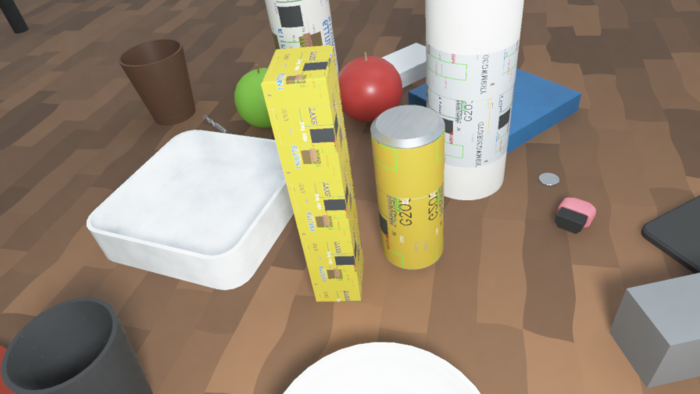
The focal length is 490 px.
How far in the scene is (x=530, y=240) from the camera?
1.412 ft

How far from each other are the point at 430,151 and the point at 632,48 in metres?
0.495

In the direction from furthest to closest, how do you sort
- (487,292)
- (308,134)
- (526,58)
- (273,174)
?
(526,58) → (273,174) → (487,292) → (308,134)

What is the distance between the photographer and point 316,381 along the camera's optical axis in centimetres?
32.0

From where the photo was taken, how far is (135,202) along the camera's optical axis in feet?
1.675

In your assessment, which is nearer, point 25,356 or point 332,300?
point 25,356

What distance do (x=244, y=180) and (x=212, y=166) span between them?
0.053 meters

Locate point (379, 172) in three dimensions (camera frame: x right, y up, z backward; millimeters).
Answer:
(22, 18, -363)

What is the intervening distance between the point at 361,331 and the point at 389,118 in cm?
16.3

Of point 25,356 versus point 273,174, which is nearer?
point 25,356

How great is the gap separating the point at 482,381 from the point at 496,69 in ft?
0.772

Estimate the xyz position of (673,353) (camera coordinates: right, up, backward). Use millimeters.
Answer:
(196, -95, -298)

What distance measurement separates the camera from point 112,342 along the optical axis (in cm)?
29.2

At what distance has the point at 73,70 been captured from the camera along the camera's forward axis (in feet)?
2.725

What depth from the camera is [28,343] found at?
0.308 m

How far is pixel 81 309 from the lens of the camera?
0.323 meters

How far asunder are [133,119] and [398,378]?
0.533 m

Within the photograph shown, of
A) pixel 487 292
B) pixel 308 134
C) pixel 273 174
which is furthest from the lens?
pixel 273 174

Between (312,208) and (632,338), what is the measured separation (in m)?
0.230

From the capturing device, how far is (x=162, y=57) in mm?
657

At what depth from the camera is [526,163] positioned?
20.08 inches

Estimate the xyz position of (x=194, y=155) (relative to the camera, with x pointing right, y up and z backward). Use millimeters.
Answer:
(-182, 49, -576)
